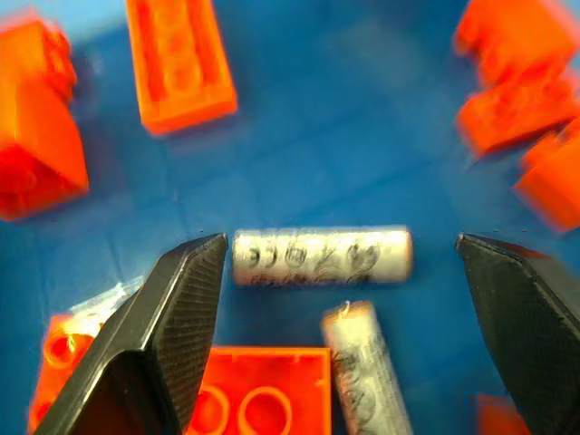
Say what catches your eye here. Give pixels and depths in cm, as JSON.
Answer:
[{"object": "orange brick", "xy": [264, 389], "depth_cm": 9.0}, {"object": "small silver-grey cylindrical battery", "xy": [321, 256], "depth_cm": 10.3}]

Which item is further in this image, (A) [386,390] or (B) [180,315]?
(A) [386,390]

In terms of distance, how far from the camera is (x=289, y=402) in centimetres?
8.9

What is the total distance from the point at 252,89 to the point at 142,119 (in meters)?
0.04

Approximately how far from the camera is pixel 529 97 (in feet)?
0.37

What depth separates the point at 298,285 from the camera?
10.7cm

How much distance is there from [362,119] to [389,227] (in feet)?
0.13

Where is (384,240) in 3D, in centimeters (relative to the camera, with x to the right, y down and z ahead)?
(2.8, 0.7, 10.2)

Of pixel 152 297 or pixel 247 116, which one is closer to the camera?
pixel 152 297

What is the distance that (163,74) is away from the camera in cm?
12.7

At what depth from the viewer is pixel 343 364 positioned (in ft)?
0.30

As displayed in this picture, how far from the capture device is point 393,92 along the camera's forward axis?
128mm

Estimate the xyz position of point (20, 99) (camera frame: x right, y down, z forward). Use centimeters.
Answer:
(-8.0, -3.6, 10.7)

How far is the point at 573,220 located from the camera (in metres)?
0.10

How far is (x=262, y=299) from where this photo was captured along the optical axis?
107 mm

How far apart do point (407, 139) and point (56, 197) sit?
123 mm

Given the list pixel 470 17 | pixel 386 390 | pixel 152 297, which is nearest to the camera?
pixel 152 297
